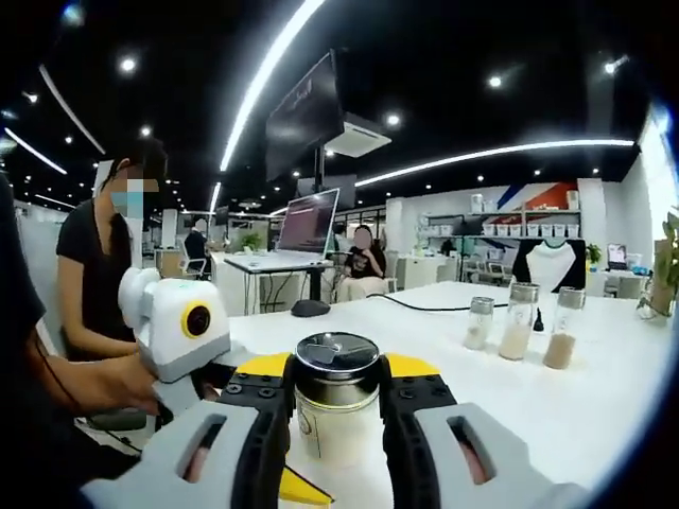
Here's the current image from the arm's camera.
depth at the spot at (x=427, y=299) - 0.70m
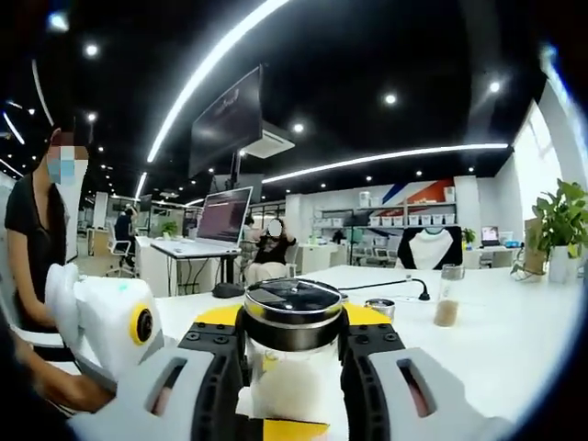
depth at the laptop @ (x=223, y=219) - 0.75m
